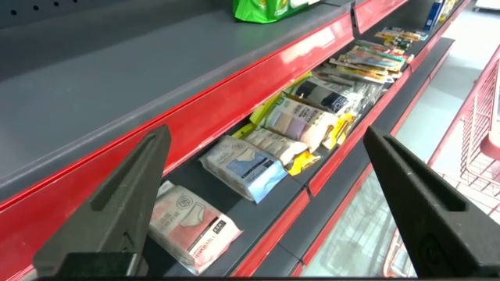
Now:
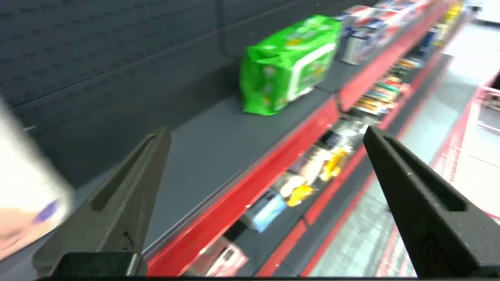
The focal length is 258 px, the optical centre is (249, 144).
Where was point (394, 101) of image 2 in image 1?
[400, 70]
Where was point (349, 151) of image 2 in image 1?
[356, 116]
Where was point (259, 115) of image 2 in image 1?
[254, 24]
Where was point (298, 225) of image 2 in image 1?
[301, 195]
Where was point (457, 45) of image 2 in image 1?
[456, 30]
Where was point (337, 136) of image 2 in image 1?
[343, 98]
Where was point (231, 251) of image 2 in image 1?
[223, 222]
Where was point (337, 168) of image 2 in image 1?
[343, 135]
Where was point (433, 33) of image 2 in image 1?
[440, 5]
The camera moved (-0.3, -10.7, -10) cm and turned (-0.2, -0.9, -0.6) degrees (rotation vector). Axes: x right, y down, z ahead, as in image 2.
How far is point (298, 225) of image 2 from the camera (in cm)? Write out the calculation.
Match in image 1: (301, 195)
Lens distortion: small
With the camera's turn undone = (301, 195) rotated by (0.2, 0.9, 0.6) degrees = (305, 195)
Shift in y = 195 - 225 = -30 px
Pixels from centre = 195 - 144 = 51 px
Depth = (focal length * move down - pixels from centre * move ahead) / shift = (258 * (-10.7) - 51 * (-10)) / (-30) = (-2760.6 - (-510)) / (-30) = -2250.6 / (-30) = 75.0 cm
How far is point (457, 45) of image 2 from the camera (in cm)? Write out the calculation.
Match in image 1: (456, 30)
Lens distortion: small
With the camera's turn undone = (456, 30) rotated by (0.2, 0.9, 0.6) degrees = (464, 30)
Shift in y = 30 - 45 = -15 px
Pixels from centre = 30 - 144 = -114 px
Depth = (focal length * move down - pixels from centre * move ahead) / shift = (258 * (-10.7) - (-114) * (-10)) / (-15) = (-2760.6 - 1140) / (-15) = -3900.6 / (-15) = 260.0 cm
